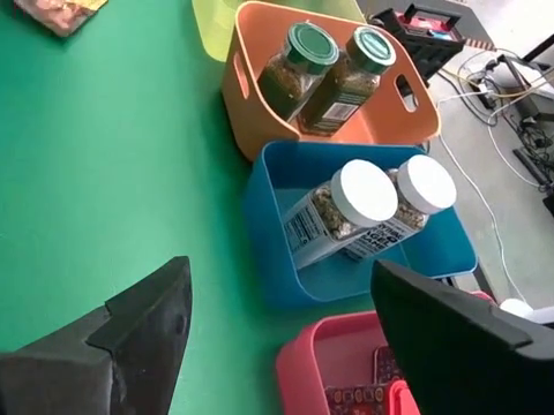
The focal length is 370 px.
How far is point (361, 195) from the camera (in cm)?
23.9
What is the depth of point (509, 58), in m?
2.707
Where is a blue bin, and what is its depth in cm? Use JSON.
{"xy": [297, 165], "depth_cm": 32.6}
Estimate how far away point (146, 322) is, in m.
0.068
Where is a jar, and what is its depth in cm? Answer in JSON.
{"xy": [351, 202], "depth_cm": 23.5}
